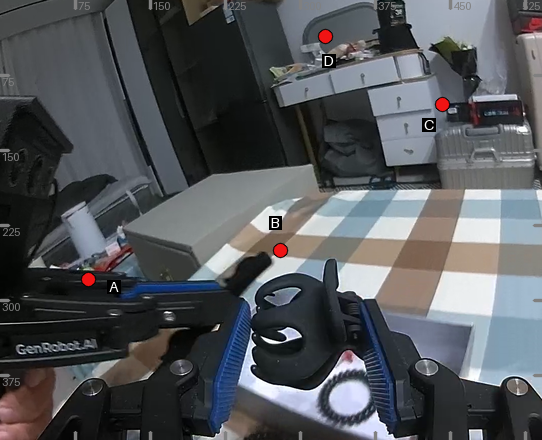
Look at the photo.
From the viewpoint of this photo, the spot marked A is 17 centimeters away.
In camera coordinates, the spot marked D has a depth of 187 centimeters.
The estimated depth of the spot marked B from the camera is 49 centimeters.
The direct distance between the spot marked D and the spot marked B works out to 194 centimeters.
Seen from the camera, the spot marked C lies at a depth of 159 centimeters.
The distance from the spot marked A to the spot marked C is 197 centimeters.
